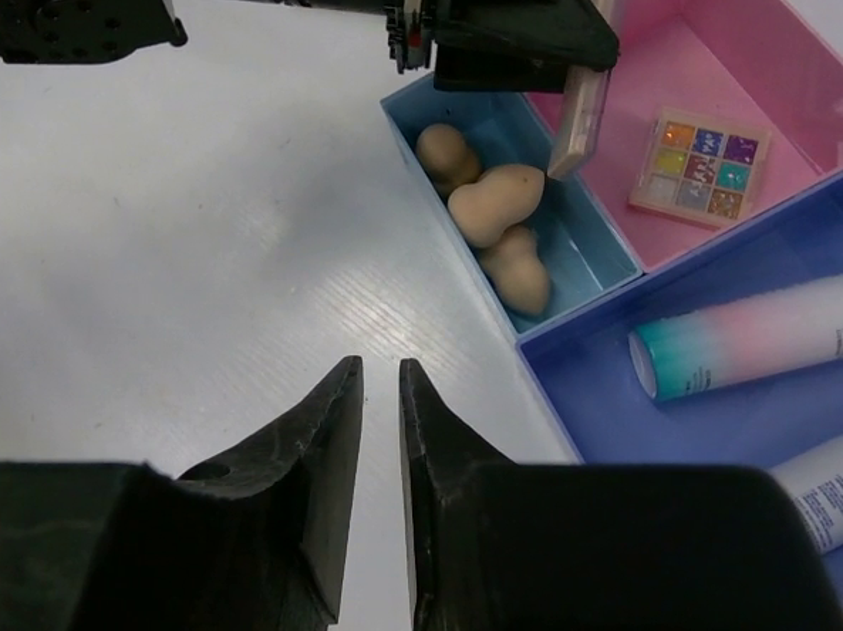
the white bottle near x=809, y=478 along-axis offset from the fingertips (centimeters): 3.0
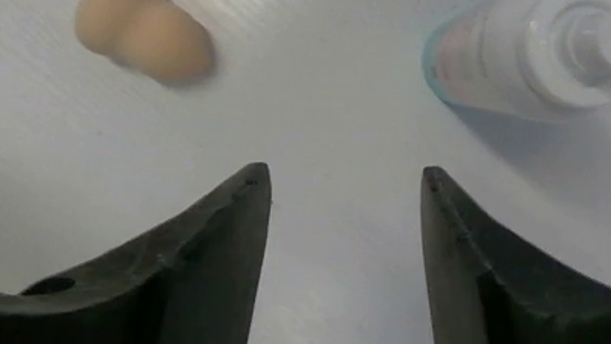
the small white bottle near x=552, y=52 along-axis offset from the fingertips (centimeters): 2.7
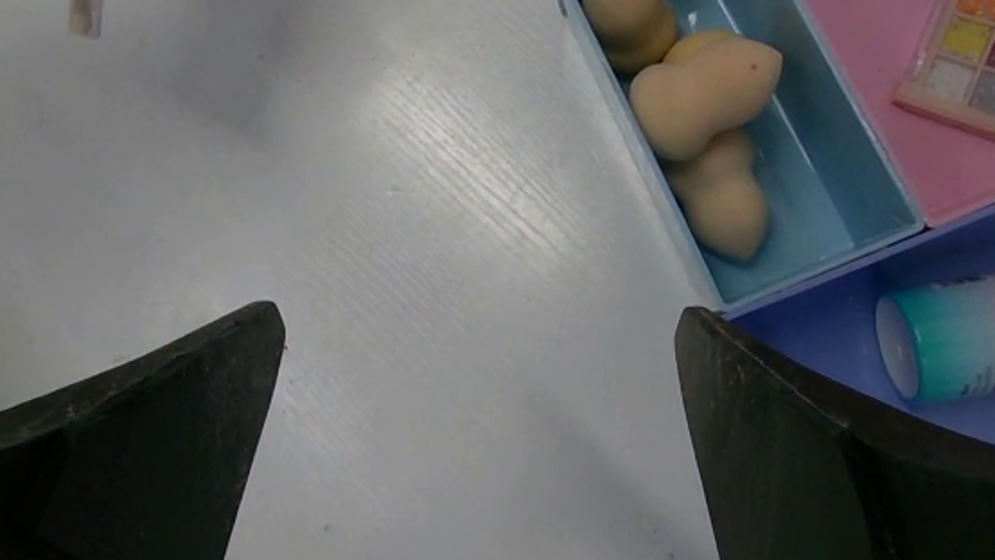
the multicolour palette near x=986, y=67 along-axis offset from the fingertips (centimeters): 16.3
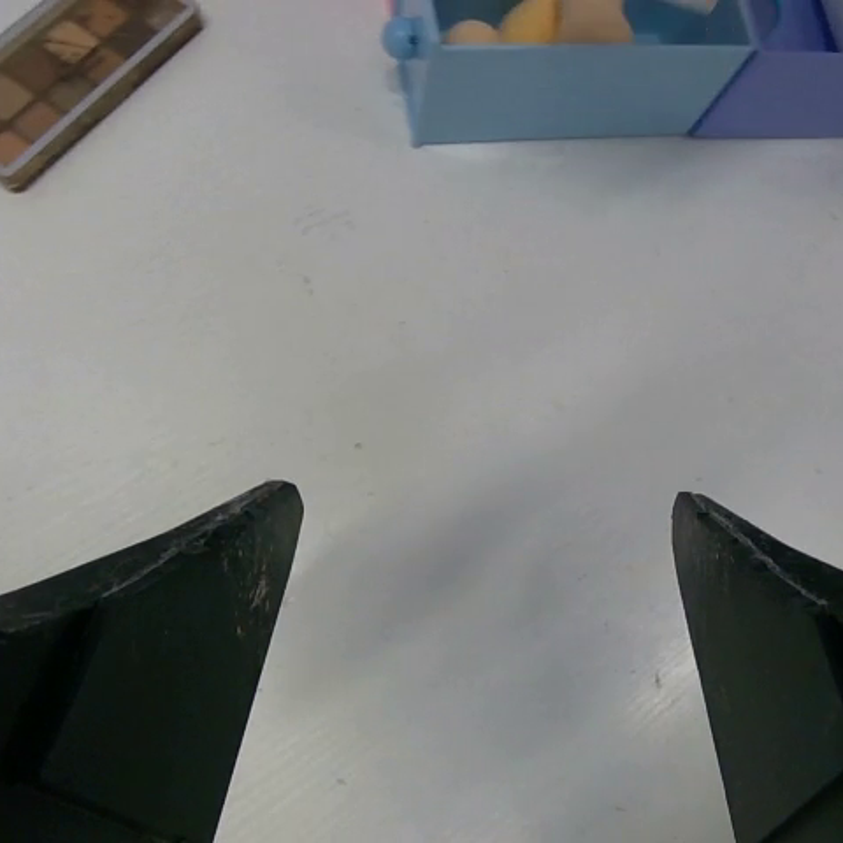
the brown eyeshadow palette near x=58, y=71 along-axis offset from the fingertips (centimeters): 24.7
